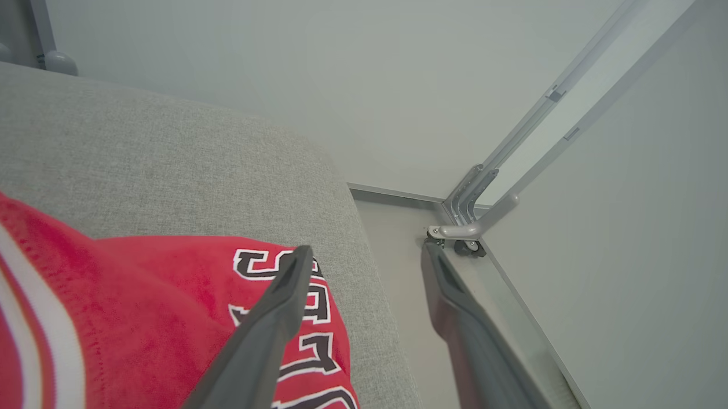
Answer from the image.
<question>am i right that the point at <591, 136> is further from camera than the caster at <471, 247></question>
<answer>No.</answer>
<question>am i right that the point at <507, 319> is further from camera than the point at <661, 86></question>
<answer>Yes.</answer>
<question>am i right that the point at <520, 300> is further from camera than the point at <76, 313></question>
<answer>Yes.</answer>
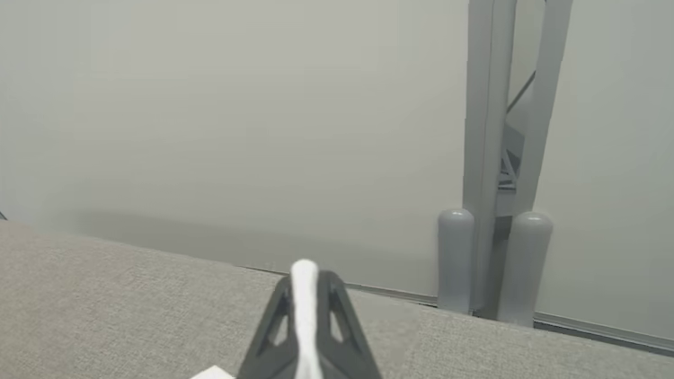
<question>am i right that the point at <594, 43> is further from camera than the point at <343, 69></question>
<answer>No.</answer>
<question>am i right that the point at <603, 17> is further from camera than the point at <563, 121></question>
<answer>No.</answer>
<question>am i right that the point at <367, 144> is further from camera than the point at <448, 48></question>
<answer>Yes.</answer>
